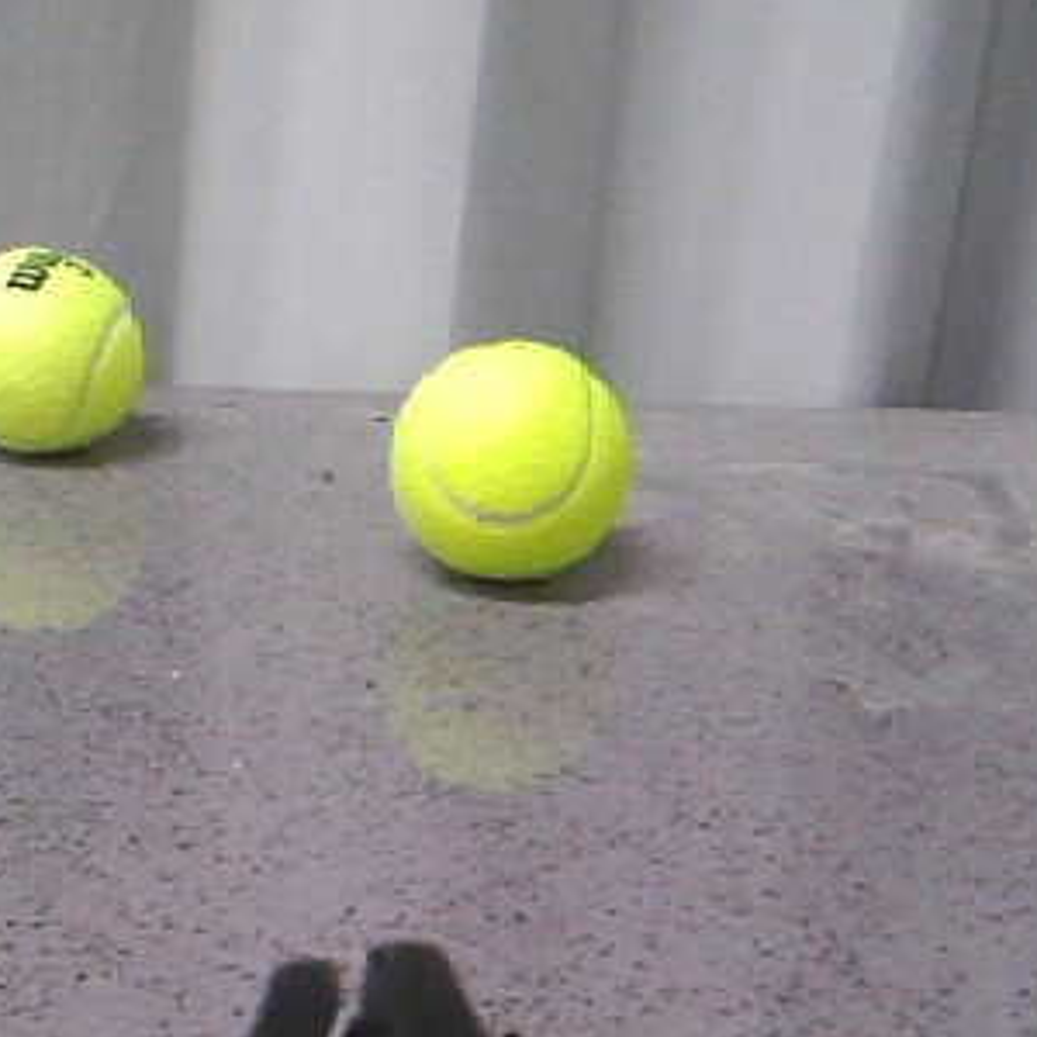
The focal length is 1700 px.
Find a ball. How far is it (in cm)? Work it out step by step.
Location: (39, 337)
Endpoints: (39, 250), (39, 451)
Size in the image = 451 - 250 = 201 px
Physical size ≈ 6.5 cm
Depth = focal length * physical size / size in the image = 1700 * 6.5 / 201 = 55.0 cm
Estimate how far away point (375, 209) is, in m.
0.66
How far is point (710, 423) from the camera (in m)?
0.65
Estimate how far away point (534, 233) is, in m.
0.67
